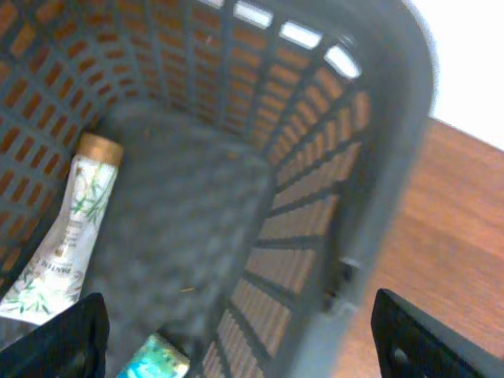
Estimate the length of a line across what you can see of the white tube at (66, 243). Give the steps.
True span ~ 20.8 cm
Edge pixels: (27, 322), (117, 145)
Span in the image = sqrt((117 - 27)**2 + (322 - 145)**2) = 199 px
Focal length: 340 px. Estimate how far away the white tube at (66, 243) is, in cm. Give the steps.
Depth = focal length * true span / span in the image = 340 * 20.8 / 199 = 35.5 cm
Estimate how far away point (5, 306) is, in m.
0.346
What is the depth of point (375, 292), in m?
0.434
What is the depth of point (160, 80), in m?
0.367
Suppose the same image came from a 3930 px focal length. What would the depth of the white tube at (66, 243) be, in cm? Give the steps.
Depth = focal length * true span / span in the image = 3930 * 20.8 / 199 = 410.8 cm
